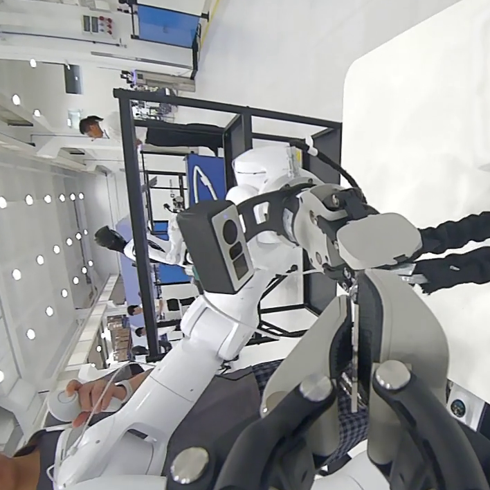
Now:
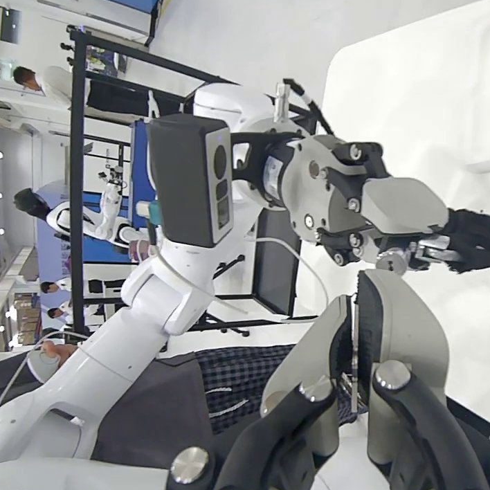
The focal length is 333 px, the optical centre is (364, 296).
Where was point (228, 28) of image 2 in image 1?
[260, 51]
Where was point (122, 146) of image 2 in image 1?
[180, 176]
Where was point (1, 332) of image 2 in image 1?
[98, 352]
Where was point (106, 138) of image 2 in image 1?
[167, 171]
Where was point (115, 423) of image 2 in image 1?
[184, 437]
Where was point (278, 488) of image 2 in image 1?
on the gripper
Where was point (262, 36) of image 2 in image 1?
[291, 53]
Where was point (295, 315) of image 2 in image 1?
hidden
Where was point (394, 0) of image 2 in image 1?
out of view
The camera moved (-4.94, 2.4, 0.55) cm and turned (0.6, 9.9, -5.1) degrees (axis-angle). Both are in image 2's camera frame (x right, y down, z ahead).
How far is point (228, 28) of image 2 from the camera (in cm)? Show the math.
In image 1: (260, 51)
Lens distortion: too large to triangulate
Estimated depth ~ 270.5 cm
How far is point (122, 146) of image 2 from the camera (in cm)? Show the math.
In image 1: (180, 176)
Lens distortion: too large to triangulate
Estimated depth ~ 340.1 cm
